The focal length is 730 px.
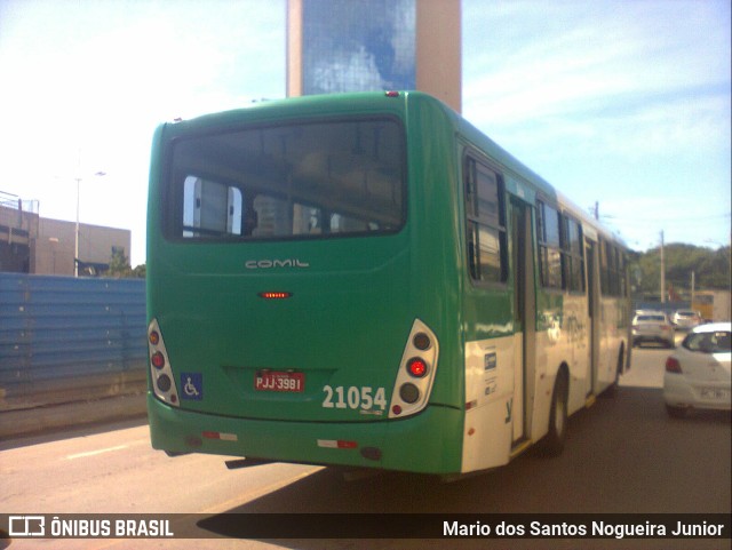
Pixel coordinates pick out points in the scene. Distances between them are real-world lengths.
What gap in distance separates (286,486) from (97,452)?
3205 mm

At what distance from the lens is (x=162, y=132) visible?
6.28m

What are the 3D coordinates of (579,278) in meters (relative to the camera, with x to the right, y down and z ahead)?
(3.01, 0.05, 10.24)

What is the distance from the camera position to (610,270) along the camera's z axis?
43.9 ft

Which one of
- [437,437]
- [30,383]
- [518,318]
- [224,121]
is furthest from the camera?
[30,383]

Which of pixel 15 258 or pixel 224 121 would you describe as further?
pixel 15 258

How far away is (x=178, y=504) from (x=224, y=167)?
9.78 ft

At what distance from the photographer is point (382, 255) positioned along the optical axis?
5.26m

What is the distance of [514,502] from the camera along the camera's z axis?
6.69 meters

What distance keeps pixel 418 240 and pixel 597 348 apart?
299 inches

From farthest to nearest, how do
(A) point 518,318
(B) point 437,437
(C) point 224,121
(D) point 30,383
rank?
(D) point 30,383, (A) point 518,318, (C) point 224,121, (B) point 437,437

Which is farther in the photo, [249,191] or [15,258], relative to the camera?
[15,258]

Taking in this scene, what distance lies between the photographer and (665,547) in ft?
18.4

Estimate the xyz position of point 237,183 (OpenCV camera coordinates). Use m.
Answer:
(-1.05, -0.75, 5.93)

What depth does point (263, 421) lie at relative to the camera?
5.47 metres

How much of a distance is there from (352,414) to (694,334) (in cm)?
839

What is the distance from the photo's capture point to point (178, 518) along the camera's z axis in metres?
5.99

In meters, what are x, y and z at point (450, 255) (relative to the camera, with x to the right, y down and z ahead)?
(0.60, -0.14, 5.17)

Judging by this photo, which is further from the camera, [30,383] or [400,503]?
[30,383]

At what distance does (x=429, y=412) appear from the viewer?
16.6ft

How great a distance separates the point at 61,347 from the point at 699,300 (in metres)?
73.7

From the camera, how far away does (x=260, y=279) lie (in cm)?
561

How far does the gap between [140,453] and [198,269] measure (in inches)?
156
